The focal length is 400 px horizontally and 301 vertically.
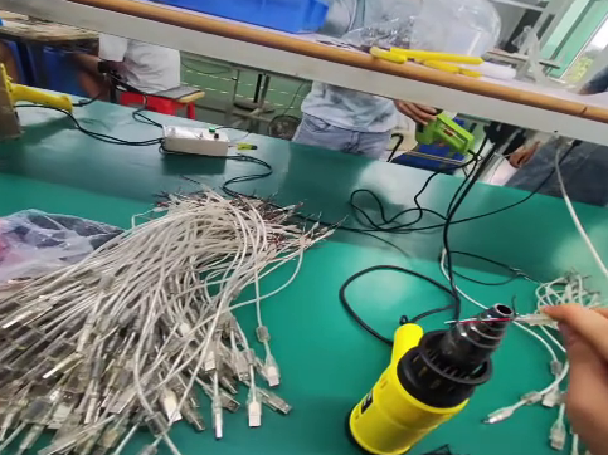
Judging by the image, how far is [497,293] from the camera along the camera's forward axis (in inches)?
29.94

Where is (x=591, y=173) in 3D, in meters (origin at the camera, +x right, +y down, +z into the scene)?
(1.034, -0.258, 1.352)

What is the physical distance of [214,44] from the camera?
1.421ft

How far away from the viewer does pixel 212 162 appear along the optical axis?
3.420ft

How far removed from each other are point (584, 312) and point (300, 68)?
0.397m

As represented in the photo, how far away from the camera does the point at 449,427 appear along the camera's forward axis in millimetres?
480

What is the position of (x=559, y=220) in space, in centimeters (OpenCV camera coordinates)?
(92.8, -3.3, 137.3)

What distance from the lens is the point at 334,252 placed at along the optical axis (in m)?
0.790

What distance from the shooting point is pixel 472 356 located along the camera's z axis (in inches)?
12.03

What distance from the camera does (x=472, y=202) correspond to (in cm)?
131.0

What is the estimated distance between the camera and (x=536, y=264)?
1.379 meters

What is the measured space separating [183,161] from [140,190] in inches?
6.85

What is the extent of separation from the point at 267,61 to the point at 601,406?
1.558ft

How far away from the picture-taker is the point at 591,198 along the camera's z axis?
4.562ft

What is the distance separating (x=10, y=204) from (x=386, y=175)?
3.603 feet

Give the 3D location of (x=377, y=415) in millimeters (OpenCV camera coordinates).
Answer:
(73, 244, 387)
